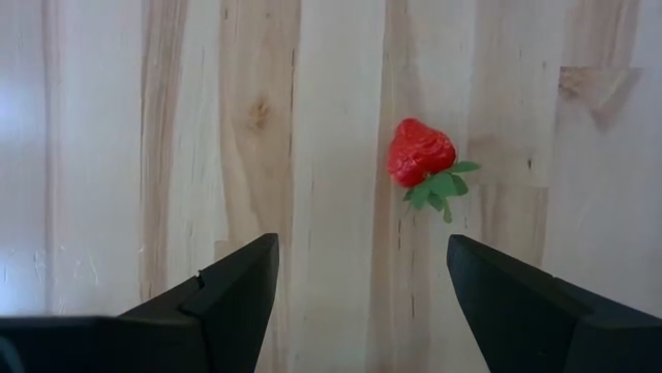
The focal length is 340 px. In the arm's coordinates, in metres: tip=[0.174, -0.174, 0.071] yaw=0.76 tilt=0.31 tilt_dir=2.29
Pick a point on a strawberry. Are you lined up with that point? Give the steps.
Strawberry: at (419, 156)
Going straight down, the gripper lands at: (351, 220)
Gap right in the image ≈ 0.030 m
Gap up in the image ≈ 0.033 m
Image right, in the arm's axes = (cos(yaw), sin(yaw)) = (cos(0.76), sin(0.76)) = (0.725, 0.689)
Image up, in the arm's axes = (-sin(yaw), cos(yaw)) = (-0.689, 0.725)
Move = gap right × image right + gap up × image up = 0.030 × (0.725, 0.689) + 0.033 × (-0.689, 0.725) = (-0.001, 0.045) m
Target = tip + move = (0.174, -0.174) + (-0.001, 0.045) = (0.173, -0.129) m
Distance to move = √((-0.001)² + 0.045²) = 0.045 m
Lined up (within 0.02 m)? 0.045 ≥ 0.02, so no
